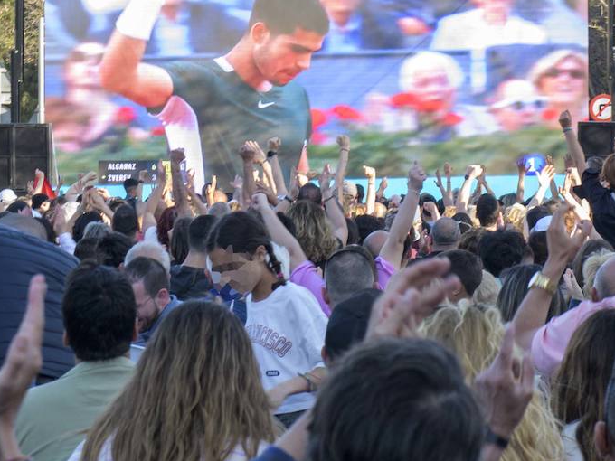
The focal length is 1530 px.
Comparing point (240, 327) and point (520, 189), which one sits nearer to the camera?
point (240, 327)

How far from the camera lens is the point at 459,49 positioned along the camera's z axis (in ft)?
85.5

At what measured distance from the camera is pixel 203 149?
84.9ft

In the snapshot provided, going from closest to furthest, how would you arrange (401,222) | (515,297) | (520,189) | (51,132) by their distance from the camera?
(515,297) < (401,222) < (520,189) < (51,132)

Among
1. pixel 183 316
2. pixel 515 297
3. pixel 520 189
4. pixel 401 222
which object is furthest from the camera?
pixel 520 189

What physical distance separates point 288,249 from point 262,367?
1.46m

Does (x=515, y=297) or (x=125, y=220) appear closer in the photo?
(x=515, y=297)

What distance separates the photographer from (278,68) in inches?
1026

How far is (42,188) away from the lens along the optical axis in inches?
632

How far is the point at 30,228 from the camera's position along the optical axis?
25.5ft

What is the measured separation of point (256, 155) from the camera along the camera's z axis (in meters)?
10.5

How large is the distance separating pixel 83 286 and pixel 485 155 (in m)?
21.9

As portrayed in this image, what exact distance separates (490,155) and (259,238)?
2025 centimetres

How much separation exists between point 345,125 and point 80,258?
1819 cm

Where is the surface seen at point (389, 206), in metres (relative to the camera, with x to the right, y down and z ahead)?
(0.80, -0.24, 15.02)

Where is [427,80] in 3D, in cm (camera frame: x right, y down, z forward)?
(204, -255, 2609)

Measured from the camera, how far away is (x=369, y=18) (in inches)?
1028

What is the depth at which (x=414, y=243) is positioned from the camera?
1112 centimetres

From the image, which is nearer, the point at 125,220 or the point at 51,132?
the point at 125,220

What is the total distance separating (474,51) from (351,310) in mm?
22011

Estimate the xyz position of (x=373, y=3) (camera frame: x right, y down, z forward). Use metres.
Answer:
(1.14, -3.89, 26.17)

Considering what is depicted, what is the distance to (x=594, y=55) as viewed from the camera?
5015 cm

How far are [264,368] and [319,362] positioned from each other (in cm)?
21
